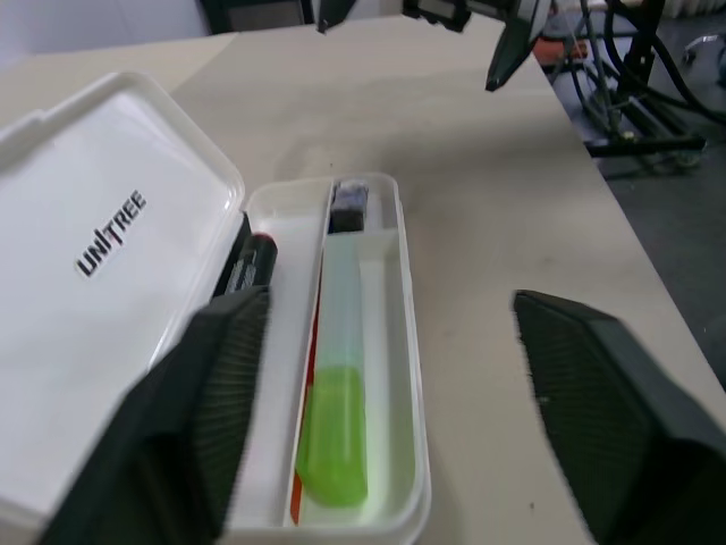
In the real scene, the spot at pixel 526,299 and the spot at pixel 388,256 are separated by 5.2 inches, point to point.
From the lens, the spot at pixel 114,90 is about 8.3 inches away.
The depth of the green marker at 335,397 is 5.5 inches.
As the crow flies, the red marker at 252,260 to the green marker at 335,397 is 3.8 inches.
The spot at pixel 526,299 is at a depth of 3.9 inches.
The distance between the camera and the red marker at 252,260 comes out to 8.3 inches.
